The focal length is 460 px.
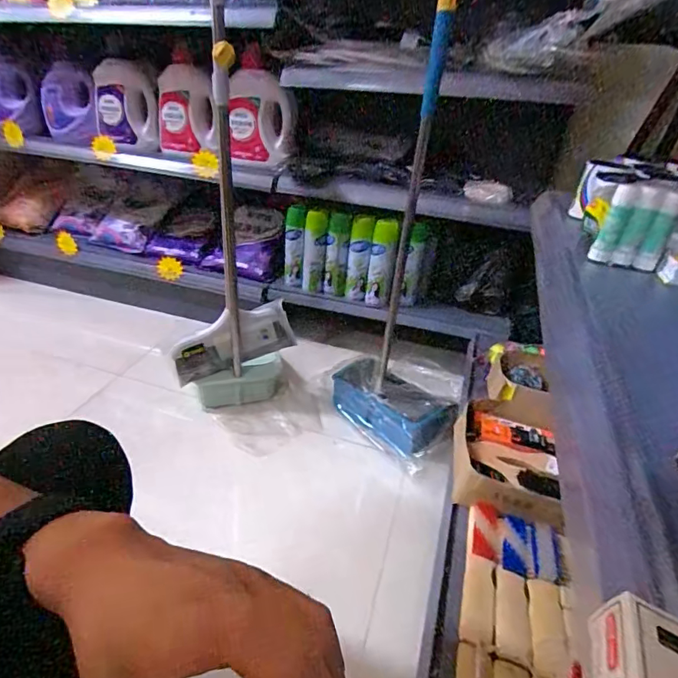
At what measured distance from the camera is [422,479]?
1.025 m

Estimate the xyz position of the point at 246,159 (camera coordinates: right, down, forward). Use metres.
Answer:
(-0.269, -0.516, 1.324)

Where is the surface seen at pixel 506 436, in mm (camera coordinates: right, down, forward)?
(289, 172, 846)

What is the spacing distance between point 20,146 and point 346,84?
3.515 ft

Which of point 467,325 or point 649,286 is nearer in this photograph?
point 649,286

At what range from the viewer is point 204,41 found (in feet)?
3.751

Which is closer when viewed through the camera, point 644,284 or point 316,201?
point 644,284

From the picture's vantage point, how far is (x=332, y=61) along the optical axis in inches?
44.42

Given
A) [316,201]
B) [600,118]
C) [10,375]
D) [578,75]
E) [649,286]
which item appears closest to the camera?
[649,286]

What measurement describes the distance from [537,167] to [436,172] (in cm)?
23.6

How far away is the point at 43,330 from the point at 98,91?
0.919 m

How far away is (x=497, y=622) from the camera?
599 millimetres

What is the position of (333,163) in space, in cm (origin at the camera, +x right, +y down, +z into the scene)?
(-1.8, -48.3, 128.8)

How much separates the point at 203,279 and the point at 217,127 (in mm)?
456

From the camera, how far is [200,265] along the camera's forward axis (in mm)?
1530

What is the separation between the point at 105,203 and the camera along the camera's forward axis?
1.649 metres

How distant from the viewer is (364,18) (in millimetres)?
1139

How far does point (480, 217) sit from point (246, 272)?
2.265ft

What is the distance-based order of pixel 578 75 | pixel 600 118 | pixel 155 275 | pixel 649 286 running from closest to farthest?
pixel 649 286, pixel 578 75, pixel 600 118, pixel 155 275

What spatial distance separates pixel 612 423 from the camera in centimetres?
71.1

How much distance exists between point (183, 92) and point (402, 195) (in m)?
0.669

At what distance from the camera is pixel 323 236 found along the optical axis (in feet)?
4.392

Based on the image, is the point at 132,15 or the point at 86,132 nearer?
the point at 132,15
